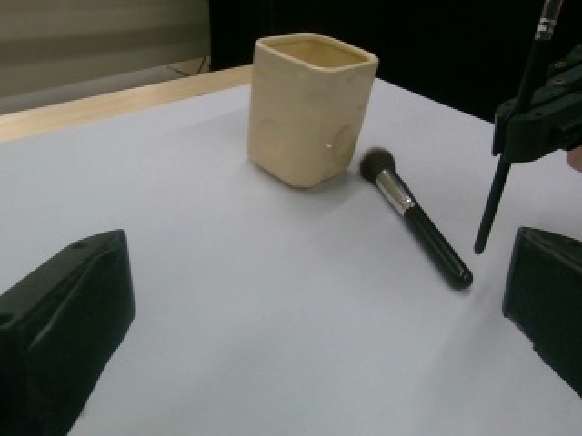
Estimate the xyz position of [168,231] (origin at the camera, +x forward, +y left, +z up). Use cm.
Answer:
(28.2, 8.9, -1.0)

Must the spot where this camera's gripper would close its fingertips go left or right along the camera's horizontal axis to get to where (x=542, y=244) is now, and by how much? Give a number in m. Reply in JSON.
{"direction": "right", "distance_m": 0.045}

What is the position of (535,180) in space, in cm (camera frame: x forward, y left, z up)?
(42.5, -25.9, 4.0)

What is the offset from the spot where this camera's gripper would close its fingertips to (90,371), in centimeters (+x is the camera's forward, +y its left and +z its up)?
(-4.1, 4.4, -2.1)

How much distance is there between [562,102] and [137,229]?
10.18 inches

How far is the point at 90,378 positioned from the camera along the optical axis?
7.2 cm

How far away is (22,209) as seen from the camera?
276 millimetres

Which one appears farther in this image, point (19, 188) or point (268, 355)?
point (19, 188)

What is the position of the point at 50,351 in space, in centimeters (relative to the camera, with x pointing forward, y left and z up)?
(6.1, 3.8, -2.1)

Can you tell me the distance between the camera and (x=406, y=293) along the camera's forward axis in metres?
0.27

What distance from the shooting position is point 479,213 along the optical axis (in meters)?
0.36

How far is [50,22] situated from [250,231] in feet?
4.47

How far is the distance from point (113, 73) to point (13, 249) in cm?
145.6

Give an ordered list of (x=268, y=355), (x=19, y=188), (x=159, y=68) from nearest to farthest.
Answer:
(x=268, y=355) → (x=19, y=188) → (x=159, y=68)

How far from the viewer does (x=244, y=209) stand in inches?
12.39

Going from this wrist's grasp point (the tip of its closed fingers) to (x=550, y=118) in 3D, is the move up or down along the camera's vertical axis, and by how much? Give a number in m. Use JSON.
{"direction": "up", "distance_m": 0.051}

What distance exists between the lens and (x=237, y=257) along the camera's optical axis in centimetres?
27.3

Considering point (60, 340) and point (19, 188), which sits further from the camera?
point (19, 188)

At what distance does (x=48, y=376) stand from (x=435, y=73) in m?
0.96

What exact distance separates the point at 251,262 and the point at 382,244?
10.5 centimetres

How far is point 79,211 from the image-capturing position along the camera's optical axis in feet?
0.93

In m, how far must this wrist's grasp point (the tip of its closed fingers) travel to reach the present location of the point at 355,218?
0.22

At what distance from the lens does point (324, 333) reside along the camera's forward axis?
23.6 centimetres

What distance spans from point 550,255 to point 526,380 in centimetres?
19.5

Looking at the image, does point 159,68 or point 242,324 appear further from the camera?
point 159,68

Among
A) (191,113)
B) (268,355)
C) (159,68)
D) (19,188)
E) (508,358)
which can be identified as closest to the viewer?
(268,355)

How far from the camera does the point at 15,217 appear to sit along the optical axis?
0.27 m
